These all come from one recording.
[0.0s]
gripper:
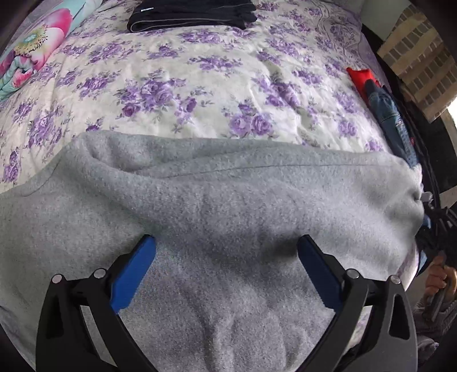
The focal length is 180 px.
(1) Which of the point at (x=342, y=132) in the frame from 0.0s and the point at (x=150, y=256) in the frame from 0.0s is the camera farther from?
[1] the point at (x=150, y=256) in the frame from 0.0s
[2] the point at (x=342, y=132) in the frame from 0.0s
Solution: 2
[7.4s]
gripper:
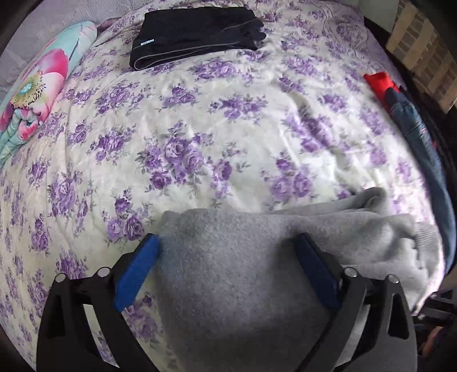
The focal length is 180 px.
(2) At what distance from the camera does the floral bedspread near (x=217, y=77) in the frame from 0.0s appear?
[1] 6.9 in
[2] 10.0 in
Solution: 1
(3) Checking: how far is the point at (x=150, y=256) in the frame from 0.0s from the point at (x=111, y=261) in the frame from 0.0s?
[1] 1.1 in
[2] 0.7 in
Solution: 1
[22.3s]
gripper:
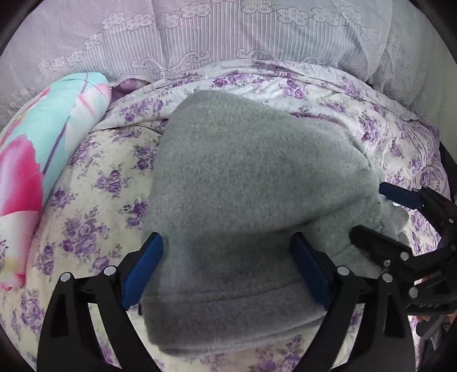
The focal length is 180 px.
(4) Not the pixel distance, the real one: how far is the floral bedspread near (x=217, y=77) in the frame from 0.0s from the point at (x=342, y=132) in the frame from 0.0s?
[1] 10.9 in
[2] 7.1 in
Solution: 2
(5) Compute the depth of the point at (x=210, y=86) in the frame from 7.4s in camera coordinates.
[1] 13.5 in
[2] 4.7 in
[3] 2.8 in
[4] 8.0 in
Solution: 4
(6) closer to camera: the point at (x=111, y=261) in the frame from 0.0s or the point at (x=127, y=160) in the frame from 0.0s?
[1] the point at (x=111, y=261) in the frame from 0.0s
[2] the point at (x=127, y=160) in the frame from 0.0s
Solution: 1
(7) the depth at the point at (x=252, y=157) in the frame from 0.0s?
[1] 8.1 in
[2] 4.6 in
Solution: 2
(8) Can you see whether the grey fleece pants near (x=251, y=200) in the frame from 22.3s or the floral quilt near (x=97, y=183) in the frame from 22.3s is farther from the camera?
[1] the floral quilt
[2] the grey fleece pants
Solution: 1
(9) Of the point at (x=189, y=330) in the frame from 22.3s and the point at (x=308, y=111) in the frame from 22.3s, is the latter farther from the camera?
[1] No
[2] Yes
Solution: 2
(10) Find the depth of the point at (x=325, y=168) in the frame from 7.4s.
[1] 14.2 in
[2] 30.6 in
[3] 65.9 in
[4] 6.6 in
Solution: 4
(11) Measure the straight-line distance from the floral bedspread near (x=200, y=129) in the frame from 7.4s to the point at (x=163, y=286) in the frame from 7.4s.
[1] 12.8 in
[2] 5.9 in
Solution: 2
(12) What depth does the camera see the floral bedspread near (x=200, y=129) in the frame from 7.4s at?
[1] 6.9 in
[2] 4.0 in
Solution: 1
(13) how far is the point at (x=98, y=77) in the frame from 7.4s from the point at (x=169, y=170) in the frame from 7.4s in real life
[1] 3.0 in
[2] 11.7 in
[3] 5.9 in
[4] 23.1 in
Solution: 2
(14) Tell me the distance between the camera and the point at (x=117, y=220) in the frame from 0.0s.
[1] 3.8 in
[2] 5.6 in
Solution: 1
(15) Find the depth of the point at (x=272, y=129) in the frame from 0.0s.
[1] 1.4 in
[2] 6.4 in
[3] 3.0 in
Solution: 2
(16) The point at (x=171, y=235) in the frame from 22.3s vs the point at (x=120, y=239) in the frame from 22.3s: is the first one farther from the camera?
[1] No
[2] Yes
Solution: 1
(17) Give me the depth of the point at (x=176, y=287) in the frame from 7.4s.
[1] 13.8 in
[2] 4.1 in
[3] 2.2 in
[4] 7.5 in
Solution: 2
